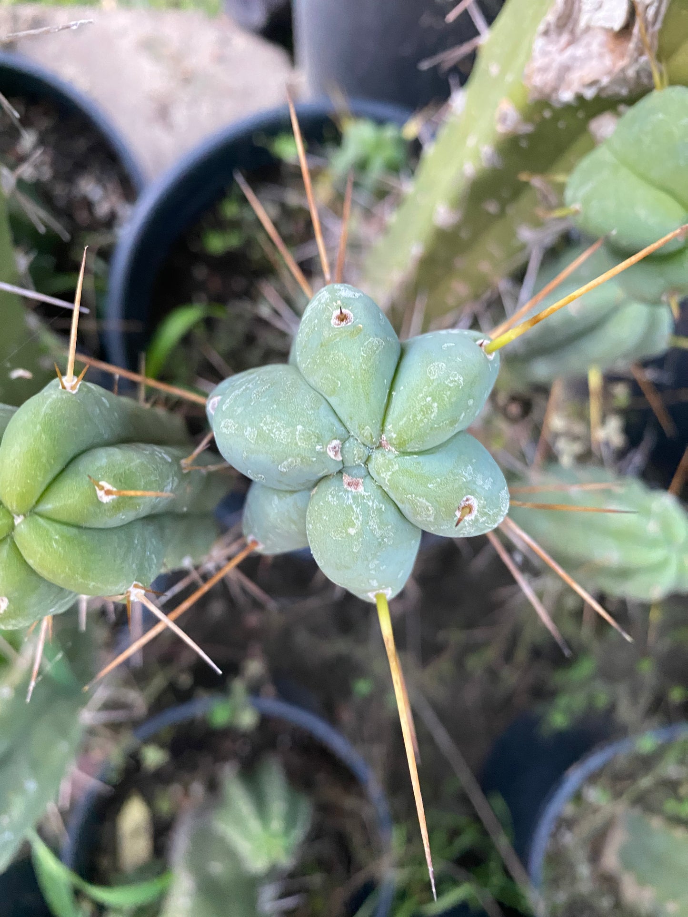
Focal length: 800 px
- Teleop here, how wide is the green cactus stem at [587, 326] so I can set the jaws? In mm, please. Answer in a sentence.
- The width across the green cactus stem at [587, 326] works out to 63 millimetres.
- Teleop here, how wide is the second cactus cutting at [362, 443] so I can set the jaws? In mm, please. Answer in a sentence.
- The width across the second cactus cutting at [362, 443] works out to 69 millimetres.
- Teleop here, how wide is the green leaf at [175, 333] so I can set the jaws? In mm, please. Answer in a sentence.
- The width across the green leaf at [175, 333] works out to 12 millimetres.
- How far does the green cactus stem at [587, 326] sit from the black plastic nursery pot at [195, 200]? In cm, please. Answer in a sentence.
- The 3D distance between the black plastic nursery pot at [195, 200] and the green cactus stem at [587, 326] comes to 21.0 centimetres.
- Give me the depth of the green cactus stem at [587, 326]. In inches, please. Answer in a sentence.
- The depth of the green cactus stem at [587, 326] is 11.7 inches.
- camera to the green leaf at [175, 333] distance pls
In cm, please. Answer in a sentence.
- The green leaf at [175, 333] has a depth from the camera of 36.6 centimetres.
